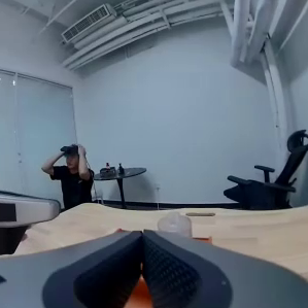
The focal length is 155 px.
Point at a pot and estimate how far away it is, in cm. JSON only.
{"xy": [174, 222], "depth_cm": 27.4}
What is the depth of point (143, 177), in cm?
240.2
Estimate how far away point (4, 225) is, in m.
0.12
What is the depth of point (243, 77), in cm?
168.1
